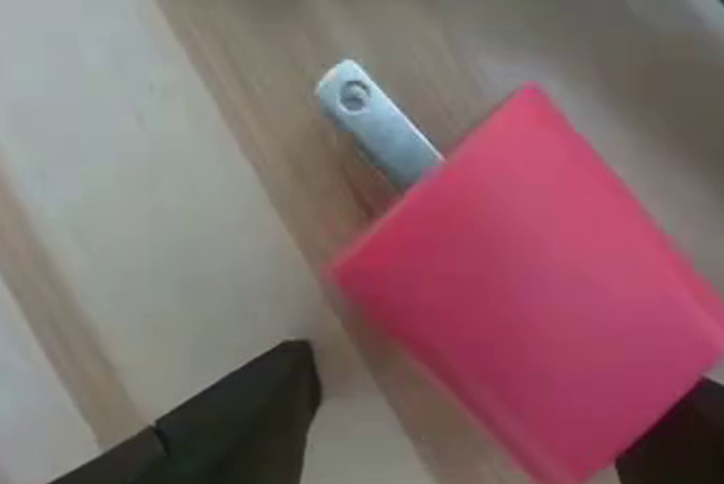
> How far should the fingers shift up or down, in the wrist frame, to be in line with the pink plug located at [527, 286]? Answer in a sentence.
To bring the jaws onto the pink plug located at [527, 286] vertically in the wrist view, the gripper should travel 1.0 in up.
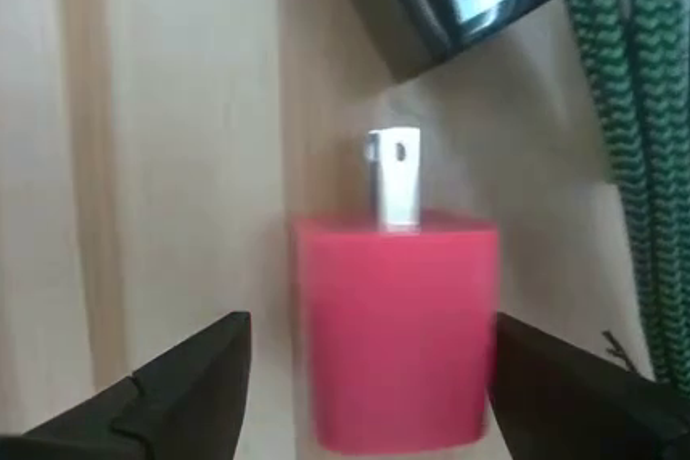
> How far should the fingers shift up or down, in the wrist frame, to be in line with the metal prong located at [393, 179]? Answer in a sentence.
To bring the jaws onto the metal prong located at [393, 179] vertically in the wrist view, the gripper should travel 1.3 in up.
